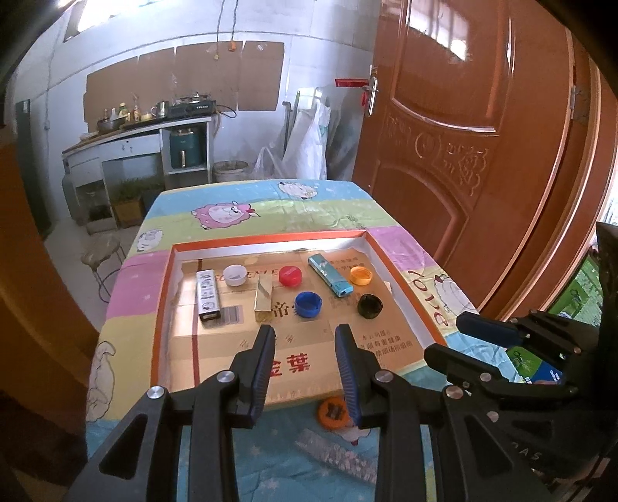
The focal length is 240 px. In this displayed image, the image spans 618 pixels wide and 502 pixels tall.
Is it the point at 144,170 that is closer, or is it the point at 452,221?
the point at 452,221

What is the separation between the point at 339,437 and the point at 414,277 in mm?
268

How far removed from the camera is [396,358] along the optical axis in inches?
9.45

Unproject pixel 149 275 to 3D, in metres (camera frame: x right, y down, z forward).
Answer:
(-0.226, 0.008, 0.286)

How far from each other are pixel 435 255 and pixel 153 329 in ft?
2.492

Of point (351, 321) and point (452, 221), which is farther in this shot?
point (452, 221)

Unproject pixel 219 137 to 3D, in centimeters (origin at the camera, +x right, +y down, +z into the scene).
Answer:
(-71.9, -108.5, 162.3)

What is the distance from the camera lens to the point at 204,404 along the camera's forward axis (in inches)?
2.47

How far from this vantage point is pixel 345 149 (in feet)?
4.775

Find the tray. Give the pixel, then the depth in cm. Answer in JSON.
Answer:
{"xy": [164, 294], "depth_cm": 23.9}

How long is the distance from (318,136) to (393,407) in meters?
1.447

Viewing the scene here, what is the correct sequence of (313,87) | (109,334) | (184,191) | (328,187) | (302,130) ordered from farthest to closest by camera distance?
(313,87)
(302,130)
(328,187)
(184,191)
(109,334)

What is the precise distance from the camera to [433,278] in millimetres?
359

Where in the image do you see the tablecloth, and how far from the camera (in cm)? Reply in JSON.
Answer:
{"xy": [270, 463], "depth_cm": 14.7}

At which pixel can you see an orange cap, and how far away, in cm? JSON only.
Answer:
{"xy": [333, 414], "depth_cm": 18.0}

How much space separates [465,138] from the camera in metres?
0.473

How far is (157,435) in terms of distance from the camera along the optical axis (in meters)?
0.046

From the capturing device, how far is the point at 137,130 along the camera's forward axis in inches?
39.52

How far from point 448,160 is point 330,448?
2.420 feet

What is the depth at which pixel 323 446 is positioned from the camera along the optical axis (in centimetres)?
15.3
